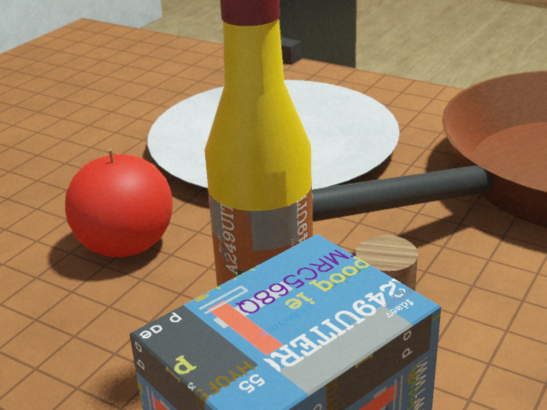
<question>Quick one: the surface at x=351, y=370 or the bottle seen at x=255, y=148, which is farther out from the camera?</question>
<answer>bottle seen at x=255, y=148</answer>
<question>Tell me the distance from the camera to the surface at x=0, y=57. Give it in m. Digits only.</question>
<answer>0.974</answer>
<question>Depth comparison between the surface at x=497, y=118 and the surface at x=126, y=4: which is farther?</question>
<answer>surface at x=126, y=4</answer>
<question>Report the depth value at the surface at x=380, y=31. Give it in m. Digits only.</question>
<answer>2.952</answer>
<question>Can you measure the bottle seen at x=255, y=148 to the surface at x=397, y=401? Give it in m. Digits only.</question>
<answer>0.170</answer>
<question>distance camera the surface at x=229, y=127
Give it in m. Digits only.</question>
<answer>0.427</answer>
